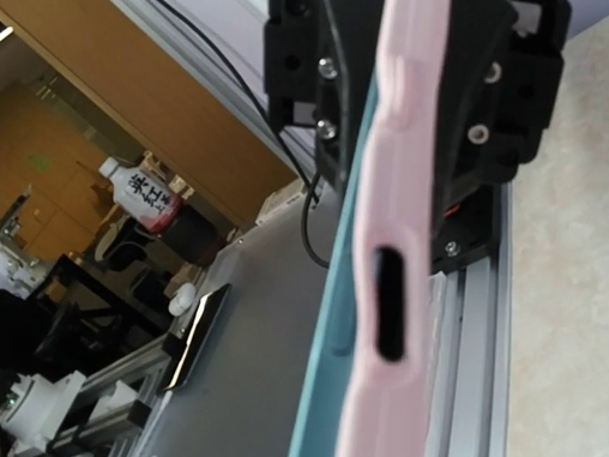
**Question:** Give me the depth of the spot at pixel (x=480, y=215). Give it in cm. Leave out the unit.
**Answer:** 47.8

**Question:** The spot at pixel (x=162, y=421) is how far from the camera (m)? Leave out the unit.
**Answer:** 0.694

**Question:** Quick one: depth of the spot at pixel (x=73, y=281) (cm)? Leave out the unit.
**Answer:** 326.7

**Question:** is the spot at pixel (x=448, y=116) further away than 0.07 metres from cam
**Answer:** yes

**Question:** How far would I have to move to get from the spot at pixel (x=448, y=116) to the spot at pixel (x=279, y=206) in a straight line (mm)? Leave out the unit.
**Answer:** 737

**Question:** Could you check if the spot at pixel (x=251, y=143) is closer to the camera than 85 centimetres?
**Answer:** no

